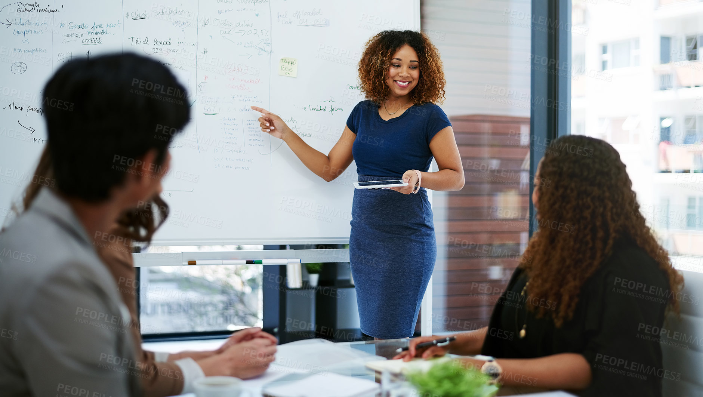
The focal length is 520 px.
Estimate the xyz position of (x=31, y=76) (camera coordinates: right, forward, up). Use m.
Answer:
(-1.30, 2.11, 0.50)

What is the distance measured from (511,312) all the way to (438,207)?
68.8 inches

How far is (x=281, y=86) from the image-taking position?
2332mm

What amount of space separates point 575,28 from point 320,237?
1.45 m

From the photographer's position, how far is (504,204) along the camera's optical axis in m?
2.67

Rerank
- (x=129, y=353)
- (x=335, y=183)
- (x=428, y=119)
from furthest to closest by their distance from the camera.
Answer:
(x=335, y=183), (x=428, y=119), (x=129, y=353)

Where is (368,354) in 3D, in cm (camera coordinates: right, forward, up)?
(4, 117, -35)

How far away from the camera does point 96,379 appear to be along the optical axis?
663 millimetres

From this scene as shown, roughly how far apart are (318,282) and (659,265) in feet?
7.09

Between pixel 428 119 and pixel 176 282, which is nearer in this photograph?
pixel 428 119

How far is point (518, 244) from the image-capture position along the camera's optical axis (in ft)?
8.59

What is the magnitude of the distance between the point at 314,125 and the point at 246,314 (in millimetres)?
1558

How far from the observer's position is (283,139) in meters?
2.29

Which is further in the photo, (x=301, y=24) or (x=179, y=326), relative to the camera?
(x=179, y=326)

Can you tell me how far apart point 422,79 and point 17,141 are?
1.67m

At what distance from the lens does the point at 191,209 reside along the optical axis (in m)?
2.23

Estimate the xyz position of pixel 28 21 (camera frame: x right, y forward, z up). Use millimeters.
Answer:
(-1307, 2105, 718)

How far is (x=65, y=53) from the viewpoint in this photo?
214 cm

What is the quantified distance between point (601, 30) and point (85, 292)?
219cm

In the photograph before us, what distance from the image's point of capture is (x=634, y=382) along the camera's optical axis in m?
1.01

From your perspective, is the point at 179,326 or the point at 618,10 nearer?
the point at 618,10

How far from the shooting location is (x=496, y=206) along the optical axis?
8.87ft

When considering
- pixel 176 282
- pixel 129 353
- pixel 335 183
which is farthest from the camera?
pixel 176 282
